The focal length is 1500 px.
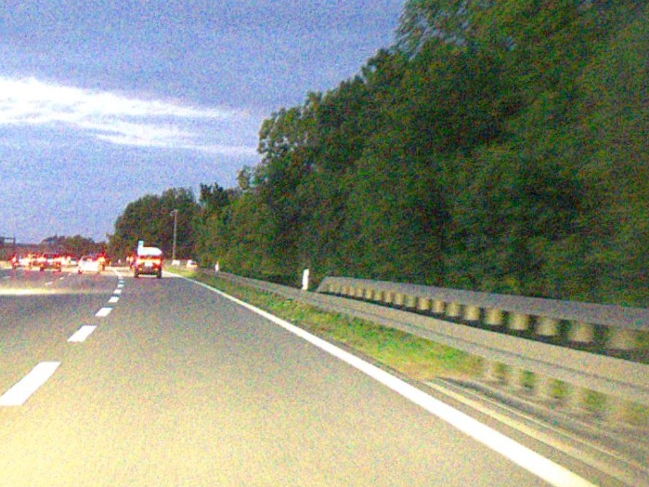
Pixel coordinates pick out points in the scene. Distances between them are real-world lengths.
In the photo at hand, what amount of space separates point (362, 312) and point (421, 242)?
276 inches

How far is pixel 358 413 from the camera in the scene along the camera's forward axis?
15267 mm

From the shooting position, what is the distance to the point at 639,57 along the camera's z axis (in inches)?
883

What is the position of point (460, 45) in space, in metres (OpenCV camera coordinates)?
(4.00, -5.57, 44.73)

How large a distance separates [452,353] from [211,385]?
154 inches

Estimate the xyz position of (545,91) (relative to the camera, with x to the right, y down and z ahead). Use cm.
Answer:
(518, -341, 3586)

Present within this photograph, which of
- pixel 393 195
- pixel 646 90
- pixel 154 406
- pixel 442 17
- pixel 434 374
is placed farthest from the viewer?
pixel 442 17

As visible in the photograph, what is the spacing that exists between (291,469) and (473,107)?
2533 cm

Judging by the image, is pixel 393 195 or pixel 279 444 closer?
pixel 279 444

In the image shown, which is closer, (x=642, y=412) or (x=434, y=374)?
(x=642, y=412)

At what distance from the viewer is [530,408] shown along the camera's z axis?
1536cm

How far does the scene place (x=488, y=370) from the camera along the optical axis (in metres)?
19.6

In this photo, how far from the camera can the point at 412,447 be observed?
12628mm

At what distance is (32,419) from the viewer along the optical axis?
14.2 meters

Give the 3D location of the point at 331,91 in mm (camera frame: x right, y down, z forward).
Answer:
(286, -5989, 62382)

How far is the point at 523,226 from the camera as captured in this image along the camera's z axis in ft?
107

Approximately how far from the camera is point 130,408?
50.2 ft

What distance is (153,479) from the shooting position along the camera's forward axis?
10446 millimetres

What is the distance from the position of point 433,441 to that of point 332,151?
147ft

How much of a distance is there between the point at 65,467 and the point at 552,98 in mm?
21422

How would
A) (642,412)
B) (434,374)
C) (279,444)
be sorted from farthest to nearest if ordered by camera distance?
(434,374)
(642,412)
(279,444)

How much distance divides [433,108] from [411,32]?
1210cm

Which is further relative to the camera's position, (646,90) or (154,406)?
(646,90)
